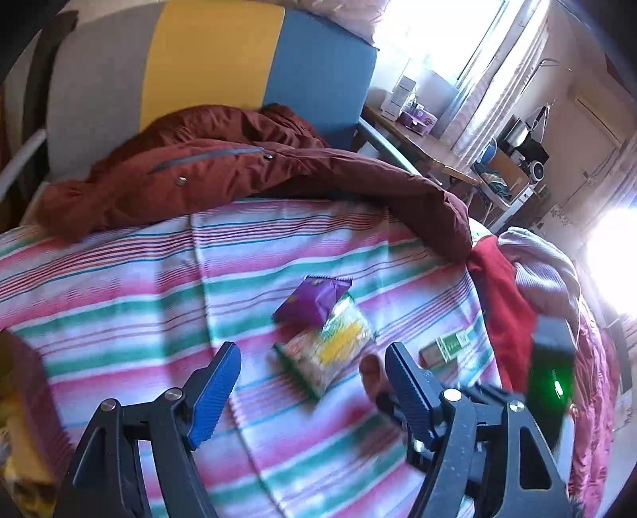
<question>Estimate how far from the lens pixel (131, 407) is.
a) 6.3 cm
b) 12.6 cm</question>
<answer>a</answer>
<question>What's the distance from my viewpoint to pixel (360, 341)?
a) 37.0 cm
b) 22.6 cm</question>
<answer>b</answer>
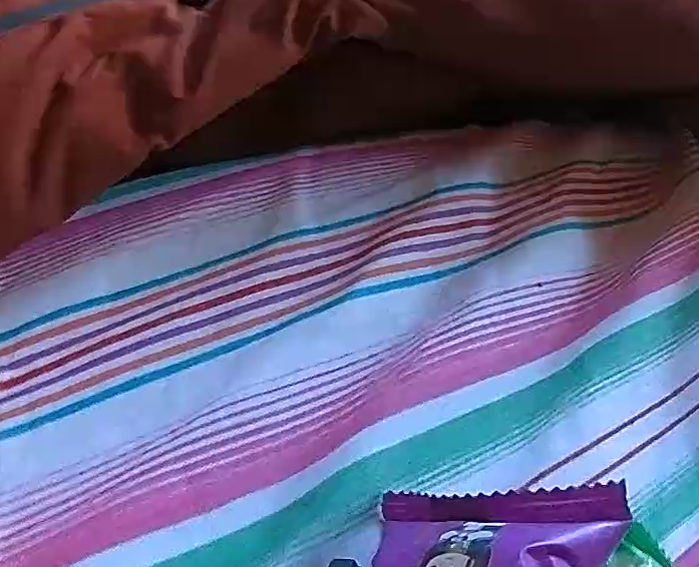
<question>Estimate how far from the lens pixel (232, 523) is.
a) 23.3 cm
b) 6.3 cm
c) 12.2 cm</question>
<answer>c</answer>
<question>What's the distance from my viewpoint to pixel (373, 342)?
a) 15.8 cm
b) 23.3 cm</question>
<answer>a</answer>
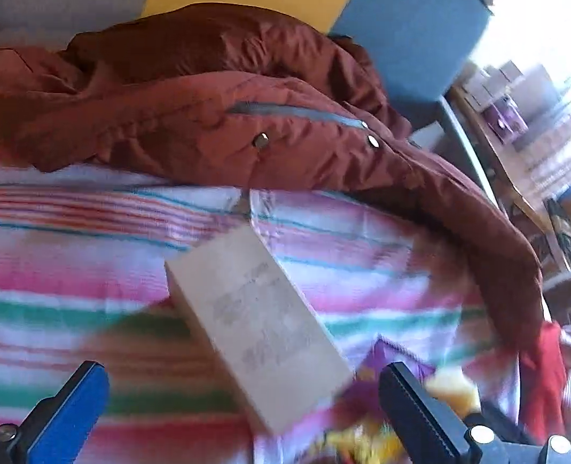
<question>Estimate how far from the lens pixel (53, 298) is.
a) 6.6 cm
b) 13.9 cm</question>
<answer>b</answer>
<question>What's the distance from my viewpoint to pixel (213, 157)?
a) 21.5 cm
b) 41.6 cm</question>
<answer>a</answer>
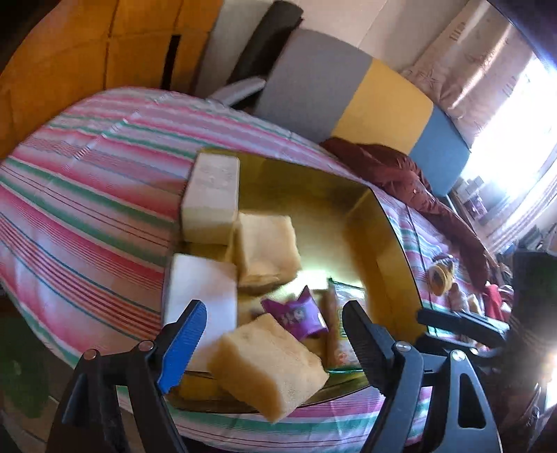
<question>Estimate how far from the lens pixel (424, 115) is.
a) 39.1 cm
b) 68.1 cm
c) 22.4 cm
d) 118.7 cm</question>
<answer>b</answer>
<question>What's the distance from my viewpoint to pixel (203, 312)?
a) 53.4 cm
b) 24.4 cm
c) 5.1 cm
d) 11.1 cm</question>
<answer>d</answer>
